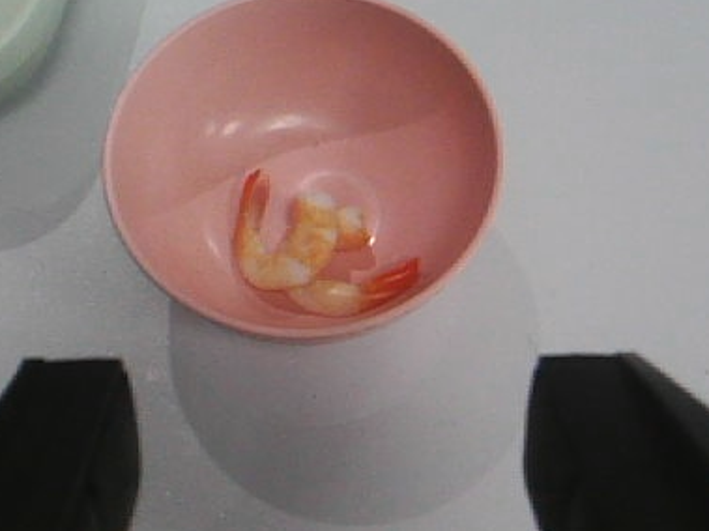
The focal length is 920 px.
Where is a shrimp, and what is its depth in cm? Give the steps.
Pixel: (326, 296)
Endpoints: (299, 305), (416, 279)
Apparent span = sqrt((416 - 299)^2 + (305 - 279)^2) = 120 px
Real span: about 4.2 cm
Depth = focal length * real span / apparent span = 920 * 4.2 / 120 = 32.2 cm
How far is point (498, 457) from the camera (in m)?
0.317
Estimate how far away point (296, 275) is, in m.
0.324
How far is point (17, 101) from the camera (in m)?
0.389
